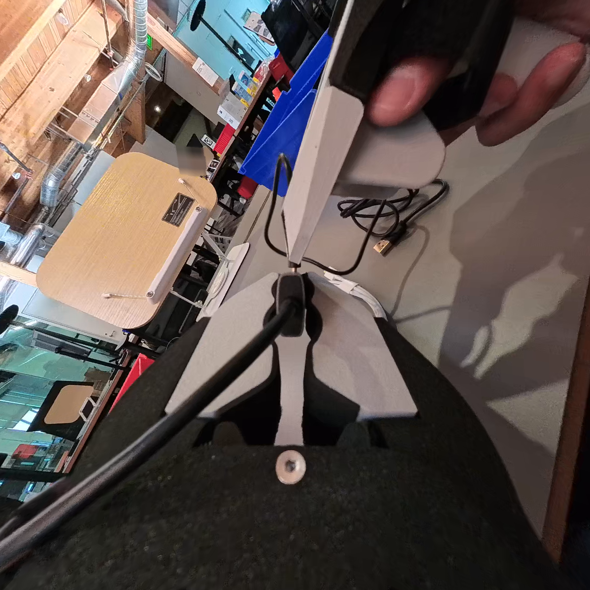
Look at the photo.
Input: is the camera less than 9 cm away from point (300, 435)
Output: no
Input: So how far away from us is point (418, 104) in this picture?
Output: ~8.6 cm
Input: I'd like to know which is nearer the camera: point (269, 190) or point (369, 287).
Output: point (369, 287)
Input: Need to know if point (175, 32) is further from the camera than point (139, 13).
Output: yes
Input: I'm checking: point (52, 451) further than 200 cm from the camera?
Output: yes
